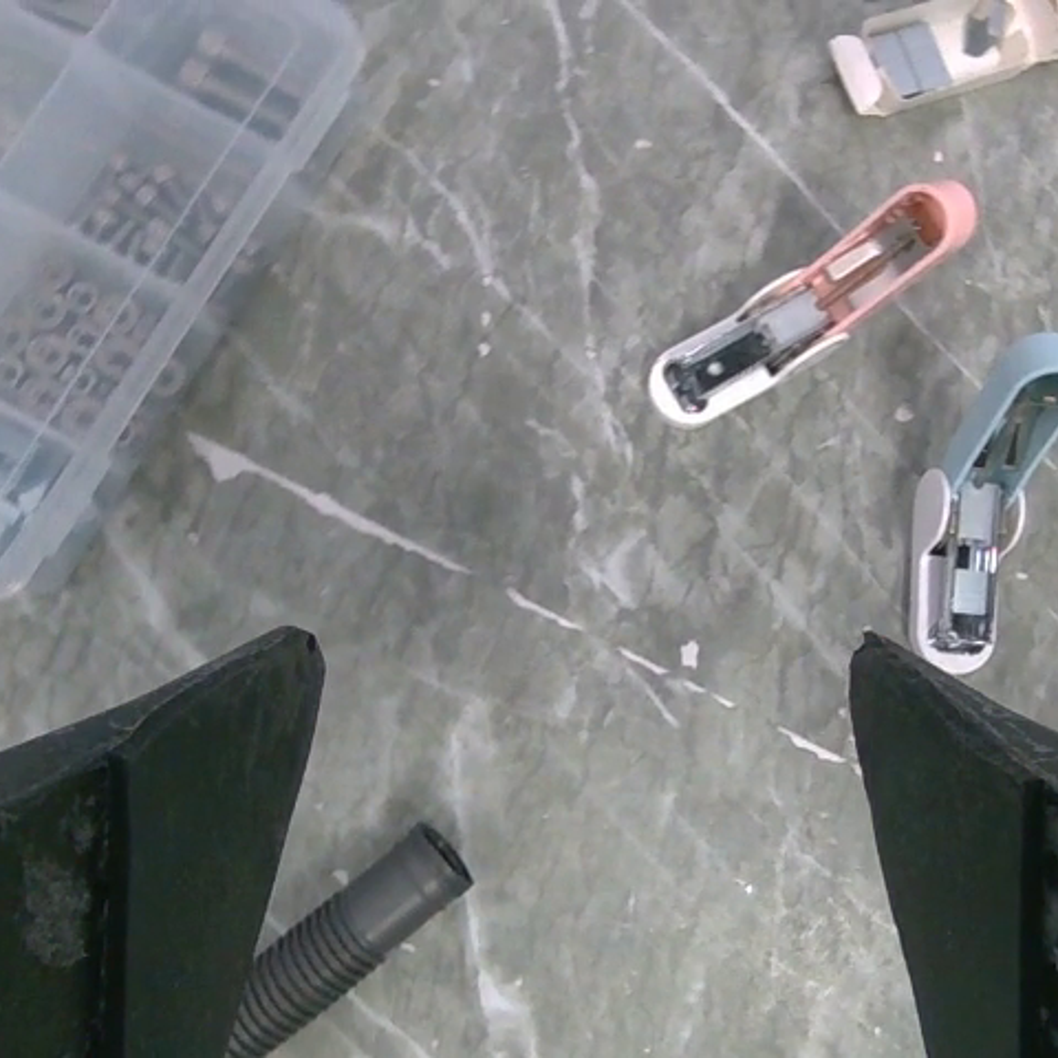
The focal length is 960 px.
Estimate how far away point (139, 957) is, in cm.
9.4
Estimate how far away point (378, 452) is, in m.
0.311
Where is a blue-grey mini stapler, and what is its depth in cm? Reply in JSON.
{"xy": [968, 497], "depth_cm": 30.6}
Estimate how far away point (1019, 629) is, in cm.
32.4
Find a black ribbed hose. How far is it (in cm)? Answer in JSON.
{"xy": [331, 948], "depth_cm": 26.6}
